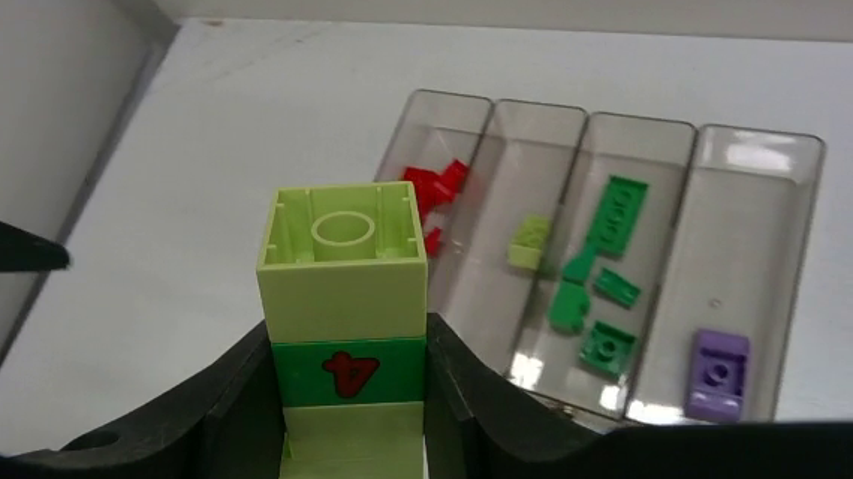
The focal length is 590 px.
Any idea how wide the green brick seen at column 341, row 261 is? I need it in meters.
Approximately 0.032m.

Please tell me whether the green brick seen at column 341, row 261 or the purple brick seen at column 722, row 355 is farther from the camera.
Probably the purple brick.

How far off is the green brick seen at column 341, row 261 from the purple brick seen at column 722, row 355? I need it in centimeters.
Roughly 38.0cm.

